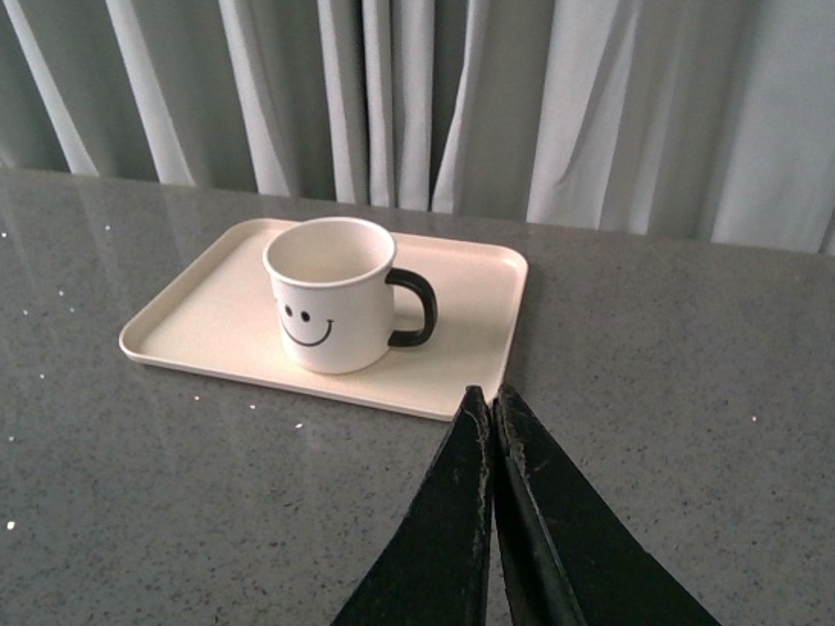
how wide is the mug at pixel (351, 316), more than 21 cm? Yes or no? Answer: no
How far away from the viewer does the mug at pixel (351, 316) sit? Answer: 42.3 cm
